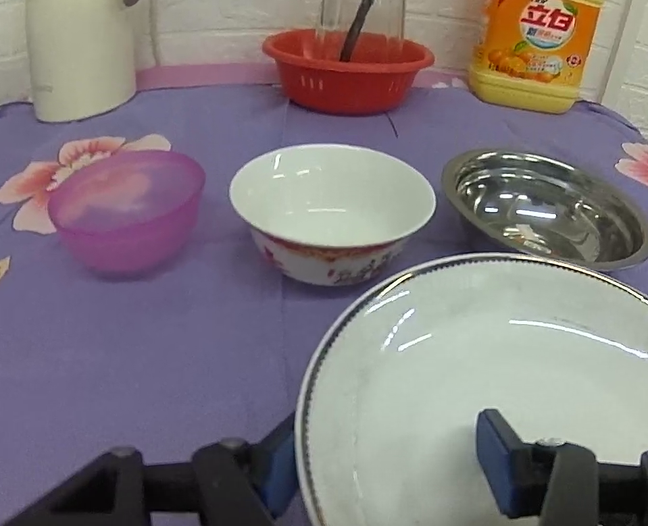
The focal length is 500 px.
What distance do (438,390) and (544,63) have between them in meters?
0.52

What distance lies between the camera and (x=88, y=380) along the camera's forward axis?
0.23 m

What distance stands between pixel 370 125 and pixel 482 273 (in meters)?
0.33

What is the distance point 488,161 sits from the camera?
0.34m

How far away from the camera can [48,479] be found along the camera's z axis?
0.18 meters

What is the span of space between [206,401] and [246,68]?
49.6 cm

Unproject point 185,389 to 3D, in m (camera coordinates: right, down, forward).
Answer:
(-0.067, 0.058, 0.229)

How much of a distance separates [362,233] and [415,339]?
13.4cm

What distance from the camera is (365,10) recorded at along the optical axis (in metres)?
0.47

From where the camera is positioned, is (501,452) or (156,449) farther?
(156,449)

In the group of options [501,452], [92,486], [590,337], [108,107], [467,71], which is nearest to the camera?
[92,486]

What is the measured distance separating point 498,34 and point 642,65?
0.33 m

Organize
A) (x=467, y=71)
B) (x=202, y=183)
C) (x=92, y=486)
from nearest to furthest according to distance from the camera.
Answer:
(x=92, y=486), (x=202, y=183), (x=467, y=71)

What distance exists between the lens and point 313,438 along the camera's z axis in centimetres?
13.3

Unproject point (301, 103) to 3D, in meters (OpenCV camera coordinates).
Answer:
(-0.028, -0.167, 0.512)

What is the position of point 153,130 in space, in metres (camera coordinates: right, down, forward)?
(-0.171, -0.129, 0.463)

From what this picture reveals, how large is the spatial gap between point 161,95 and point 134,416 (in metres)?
0.44

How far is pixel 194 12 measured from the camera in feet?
1.89

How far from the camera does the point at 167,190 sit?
32.6 cm

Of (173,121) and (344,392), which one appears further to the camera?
(173,121)

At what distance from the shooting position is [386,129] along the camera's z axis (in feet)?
1.60

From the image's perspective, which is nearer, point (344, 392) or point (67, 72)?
point (344, 392)

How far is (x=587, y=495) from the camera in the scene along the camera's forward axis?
7.0 centimetres
